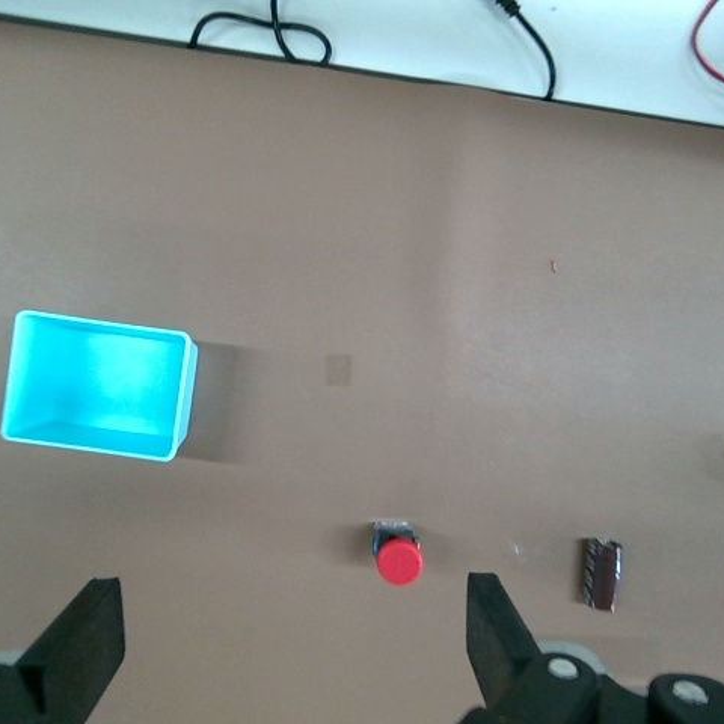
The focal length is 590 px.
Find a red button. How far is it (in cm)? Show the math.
Location: (398, 557)
Endpoints: (400, 537), (400, 584)
Span in pixels = 584 − 537 = 47 px
True span ≈ 3.8 cm
Distance from the camera = focal length × true span / span in pixels = 590 × 3.8 / 47 = 47.7 cm
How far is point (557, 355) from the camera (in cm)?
56.2
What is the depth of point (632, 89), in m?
0.56
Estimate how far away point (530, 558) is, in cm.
56.4
